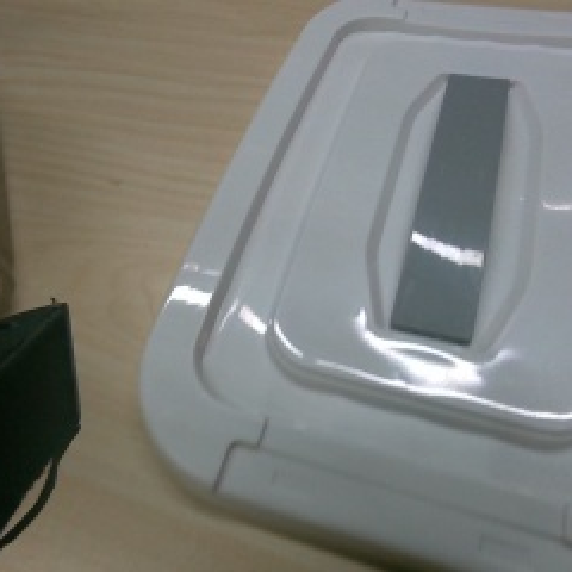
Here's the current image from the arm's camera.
How wide does the grey strip seen at (454, 201) measure? Report lengths in inches. Roughly is fine. Number only.
Answer: 1
What's the range from the camera to the grey strip seen at (454, 201)? Report lengths in inches. Roughly is fine. Number only.
Answer: 7
how far the wooden table seen at (137, 132) from the white lid seen at (444, 272)
Report lengths in inches. Roughly is fine. Number only.
Answer: 6
Between the wooden table seen at (137, 132) and the white lid seen at (444, 272), what's closest to the camera?
Answer: white lid
